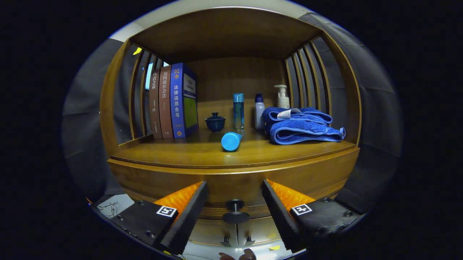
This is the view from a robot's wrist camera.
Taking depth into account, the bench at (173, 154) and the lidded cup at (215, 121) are 20.1 cm apart.
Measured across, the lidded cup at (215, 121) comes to 6.1 cm.
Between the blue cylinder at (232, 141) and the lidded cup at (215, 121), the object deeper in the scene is the lidded cup.
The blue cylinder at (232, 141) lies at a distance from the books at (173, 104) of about 23.6 cm.
